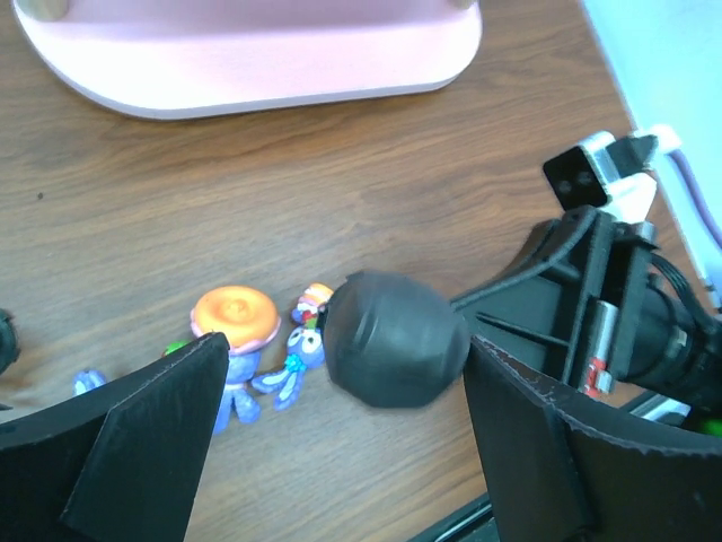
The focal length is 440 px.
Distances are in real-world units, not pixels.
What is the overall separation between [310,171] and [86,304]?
0.654 feet

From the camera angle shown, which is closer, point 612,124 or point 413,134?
point 413,134

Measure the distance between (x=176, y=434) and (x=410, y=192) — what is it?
0.34 metres

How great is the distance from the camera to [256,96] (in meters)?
0.35

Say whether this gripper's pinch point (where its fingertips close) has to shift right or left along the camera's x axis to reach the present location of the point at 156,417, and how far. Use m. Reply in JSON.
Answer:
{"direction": "left", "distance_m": 0.040}

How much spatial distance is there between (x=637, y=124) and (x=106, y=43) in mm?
584

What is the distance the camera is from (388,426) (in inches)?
14.14

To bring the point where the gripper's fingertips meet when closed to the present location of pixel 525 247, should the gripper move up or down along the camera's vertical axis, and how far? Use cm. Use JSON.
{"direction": "up", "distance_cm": 4.1}

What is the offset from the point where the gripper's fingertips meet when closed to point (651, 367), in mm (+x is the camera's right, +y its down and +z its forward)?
(164, 27, 92)

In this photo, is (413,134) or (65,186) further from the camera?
(413,134)

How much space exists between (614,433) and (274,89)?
35.2cm

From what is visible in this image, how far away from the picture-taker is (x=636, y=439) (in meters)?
0.07

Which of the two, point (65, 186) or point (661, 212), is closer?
point (65, 186)

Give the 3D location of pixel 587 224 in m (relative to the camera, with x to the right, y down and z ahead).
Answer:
(0.115, -0.026, 0.229)

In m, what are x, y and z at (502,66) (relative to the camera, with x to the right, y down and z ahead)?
(0.149, -0.231, 0.484)

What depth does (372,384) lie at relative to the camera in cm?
13.0

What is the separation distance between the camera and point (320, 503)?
0.33 meters

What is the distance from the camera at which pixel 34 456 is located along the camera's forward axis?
2.43 inches

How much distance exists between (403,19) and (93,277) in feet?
1.14

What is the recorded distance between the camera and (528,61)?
19.69 inches

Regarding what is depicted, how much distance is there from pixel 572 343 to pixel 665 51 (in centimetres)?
52.7

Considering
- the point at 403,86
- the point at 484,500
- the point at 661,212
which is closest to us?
the point at 484,500

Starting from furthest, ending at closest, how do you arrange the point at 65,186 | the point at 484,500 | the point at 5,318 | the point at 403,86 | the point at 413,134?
1. the point at 413,134
2. the point at 403,86
3. the point at 484,500
4. the point at 65,186
5. the point at 5,318

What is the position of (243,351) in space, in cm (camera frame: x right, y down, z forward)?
(-8.3, 5.1, 29.2)

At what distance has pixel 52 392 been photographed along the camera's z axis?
0.29m

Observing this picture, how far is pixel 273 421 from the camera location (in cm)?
33.0

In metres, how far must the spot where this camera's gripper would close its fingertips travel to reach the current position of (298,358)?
0.18
